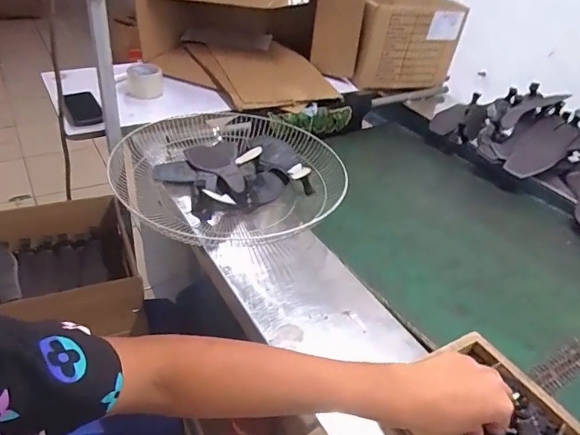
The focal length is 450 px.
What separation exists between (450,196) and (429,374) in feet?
1.926

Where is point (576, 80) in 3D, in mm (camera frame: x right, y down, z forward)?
(1158, -556, 1918)

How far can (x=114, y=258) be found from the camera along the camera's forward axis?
3.662 ft

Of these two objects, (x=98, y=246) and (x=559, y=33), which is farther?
(x=559, y=33)

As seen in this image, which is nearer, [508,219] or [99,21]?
[99,21]

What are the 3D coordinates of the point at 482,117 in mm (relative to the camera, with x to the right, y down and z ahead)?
(495, -259, 1199)

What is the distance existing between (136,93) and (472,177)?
84.8 cm

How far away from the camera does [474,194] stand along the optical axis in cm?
98.5

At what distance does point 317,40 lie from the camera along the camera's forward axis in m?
1.422

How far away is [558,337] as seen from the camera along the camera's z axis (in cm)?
70.5

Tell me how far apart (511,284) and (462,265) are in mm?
81

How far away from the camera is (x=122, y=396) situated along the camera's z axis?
37.7cm

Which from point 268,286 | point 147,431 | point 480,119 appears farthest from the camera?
point 480,119

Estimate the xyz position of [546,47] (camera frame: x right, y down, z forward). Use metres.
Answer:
(1.073, -0.714, 1.972)

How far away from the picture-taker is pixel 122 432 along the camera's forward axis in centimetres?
101.5

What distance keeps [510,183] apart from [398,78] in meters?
0.458

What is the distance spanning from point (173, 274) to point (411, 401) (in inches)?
55.31

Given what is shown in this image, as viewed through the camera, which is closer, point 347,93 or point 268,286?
point 268,286

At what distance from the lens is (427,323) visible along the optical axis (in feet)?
2.312

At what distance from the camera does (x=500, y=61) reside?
6.790 feet

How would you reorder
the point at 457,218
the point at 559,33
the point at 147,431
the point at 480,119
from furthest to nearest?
the point at 559,33 > the point at 480,119 > the point at 147,431 > the point at 457,218

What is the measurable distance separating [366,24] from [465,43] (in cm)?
110.4

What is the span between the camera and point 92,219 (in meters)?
1.033
